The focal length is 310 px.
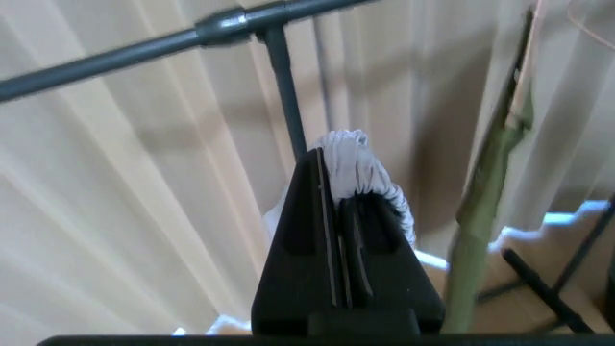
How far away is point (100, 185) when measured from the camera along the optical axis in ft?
2.069

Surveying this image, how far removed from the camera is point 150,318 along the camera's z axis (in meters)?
1.006

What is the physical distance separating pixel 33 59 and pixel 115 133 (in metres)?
0.157

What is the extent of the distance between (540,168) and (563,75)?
325 millimetres

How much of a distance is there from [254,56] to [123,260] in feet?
2.061

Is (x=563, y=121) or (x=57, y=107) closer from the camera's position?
(x=57, y=107)

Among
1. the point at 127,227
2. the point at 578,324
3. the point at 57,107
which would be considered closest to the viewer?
the point at 57,107

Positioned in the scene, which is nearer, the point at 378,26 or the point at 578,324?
the point at 378,26

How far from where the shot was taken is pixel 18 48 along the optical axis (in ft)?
1.438

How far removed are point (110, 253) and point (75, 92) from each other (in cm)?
43.2

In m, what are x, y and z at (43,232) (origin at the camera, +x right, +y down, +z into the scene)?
(-0.567, 0.128, 0.673)

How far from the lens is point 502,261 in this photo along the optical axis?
1.218 m

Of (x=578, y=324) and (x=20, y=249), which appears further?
(x=578, y=324)

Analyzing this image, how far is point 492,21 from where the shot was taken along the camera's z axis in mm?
579

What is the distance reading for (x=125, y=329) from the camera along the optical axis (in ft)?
3.303

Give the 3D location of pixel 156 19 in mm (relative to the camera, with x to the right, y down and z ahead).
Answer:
(-216, -224, 452)

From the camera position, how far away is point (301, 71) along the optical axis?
56.1cm

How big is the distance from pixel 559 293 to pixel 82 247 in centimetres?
147.6

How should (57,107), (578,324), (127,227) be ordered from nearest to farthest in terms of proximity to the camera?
(57,107) → (127,227) → (578,324)

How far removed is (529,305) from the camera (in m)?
1.102

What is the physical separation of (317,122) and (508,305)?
3.359 ft

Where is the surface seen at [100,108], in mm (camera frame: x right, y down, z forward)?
(-349, -112, 532)

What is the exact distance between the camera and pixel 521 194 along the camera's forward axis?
102.0cm
